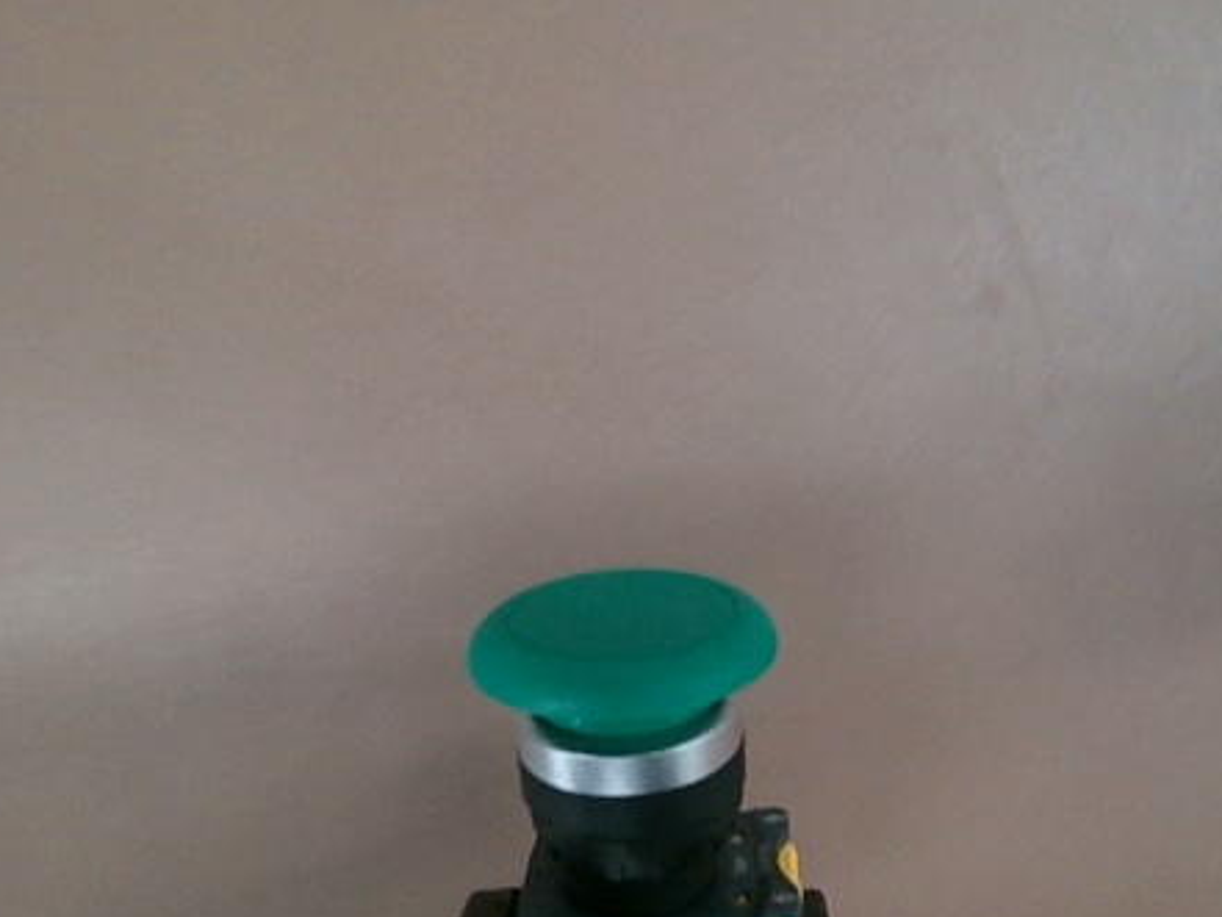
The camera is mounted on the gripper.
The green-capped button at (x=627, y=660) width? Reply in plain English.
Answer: Approximately 3.7 cm.
